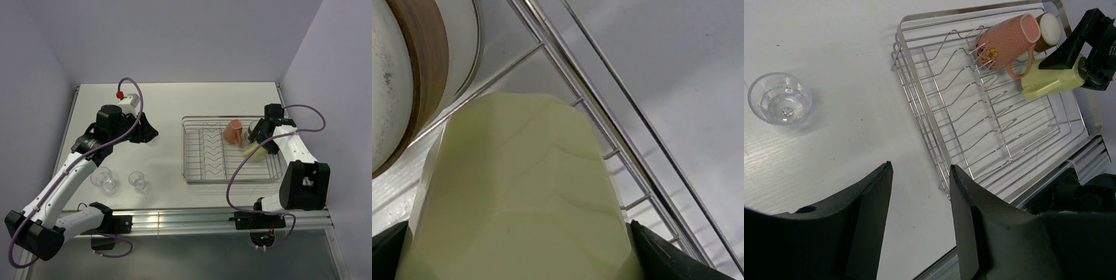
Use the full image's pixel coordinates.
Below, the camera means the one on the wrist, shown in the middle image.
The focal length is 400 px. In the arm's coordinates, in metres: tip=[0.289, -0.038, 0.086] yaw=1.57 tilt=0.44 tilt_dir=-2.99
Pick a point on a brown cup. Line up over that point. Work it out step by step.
Brown cup: pixel (420, 44)
Spot straight below the gripper: (519, 233)
Gap right in the image ≈ -0.020 m
Gap up in the image ≈ 0.070 m
Image right, in the arm's axes = (cos(yaw), sin(yaw)) = (cos(1.57), sin(1.57)) = (0.001, 1.000)
Image up, in the arm's axes = (-sin(yaw), cos(yaw)) = (-1.000, 0.001)
Move = gap right × image right + gap up × image up = -0.020 × (0.001, 1.000) + 0.070 × (-1.000, 0.001) = (-0.070, -0.020) m
Target = tip + move = (0.289, -0.038) + (-0.070, -0.020) = (0.219, -0.058) m
Distance to move = √((-0.070)² + (-0.020)²) = 0.073 m
Already lined up (within 0.02 m)? 0.073 ≥ 0.02, so no
